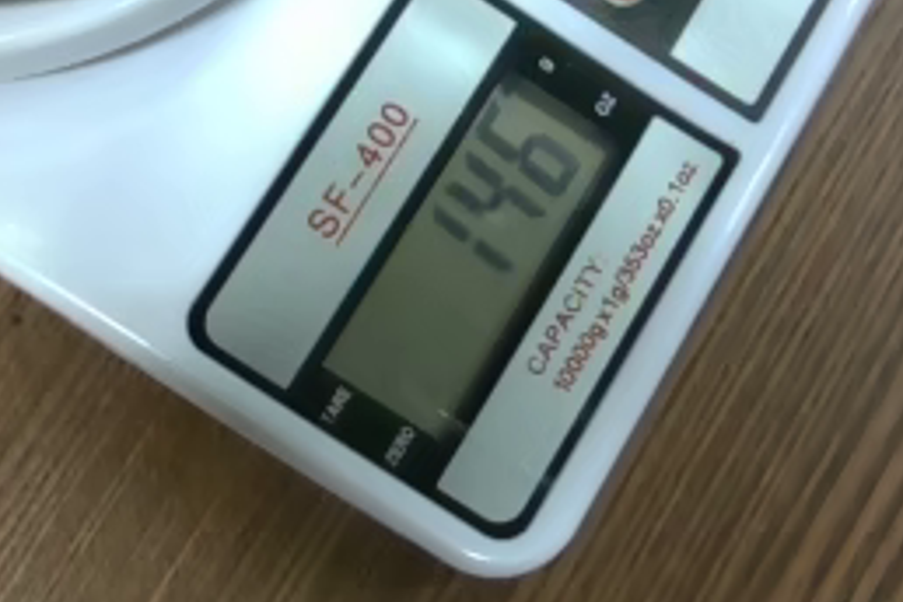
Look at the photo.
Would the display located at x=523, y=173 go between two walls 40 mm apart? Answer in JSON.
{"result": true}

